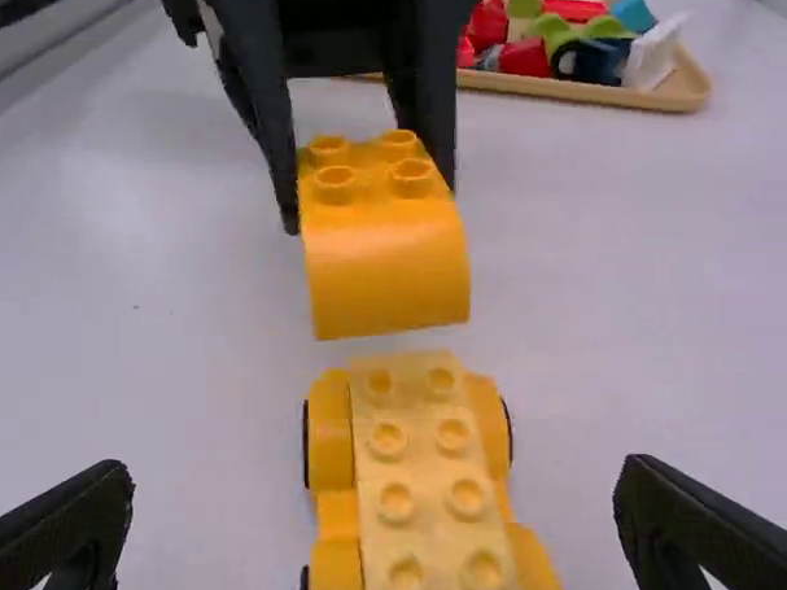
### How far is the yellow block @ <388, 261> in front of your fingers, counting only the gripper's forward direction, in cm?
2.0 centimeters

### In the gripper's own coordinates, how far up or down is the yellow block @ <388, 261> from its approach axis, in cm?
Up by 3.7 centimeters

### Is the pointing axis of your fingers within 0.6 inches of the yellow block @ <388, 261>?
No

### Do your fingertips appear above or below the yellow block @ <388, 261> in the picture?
Below

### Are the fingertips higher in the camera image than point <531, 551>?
Yes

